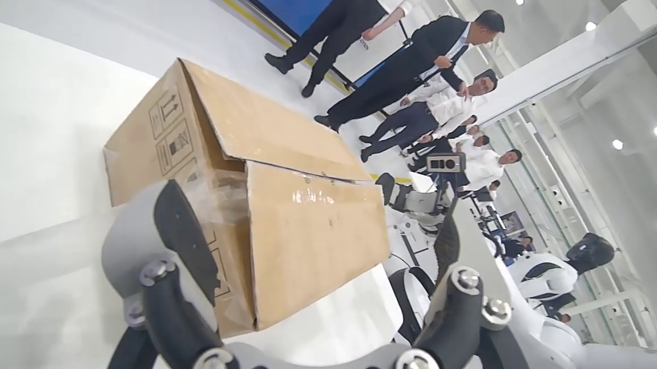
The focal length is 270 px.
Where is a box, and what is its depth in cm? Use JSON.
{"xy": [288, 210], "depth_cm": 23.8}
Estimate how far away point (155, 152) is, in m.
0.24
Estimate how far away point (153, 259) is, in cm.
8.2
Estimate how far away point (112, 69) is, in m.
0.36
